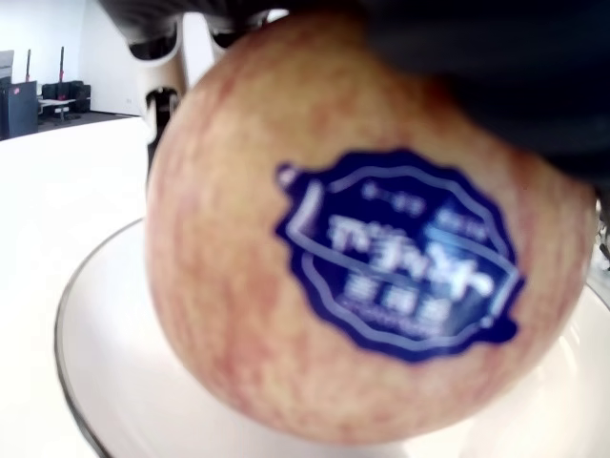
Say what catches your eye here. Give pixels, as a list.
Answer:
- blue sticker (405,257)

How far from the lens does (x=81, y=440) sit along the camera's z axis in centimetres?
8.3

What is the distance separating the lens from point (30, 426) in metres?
0.08
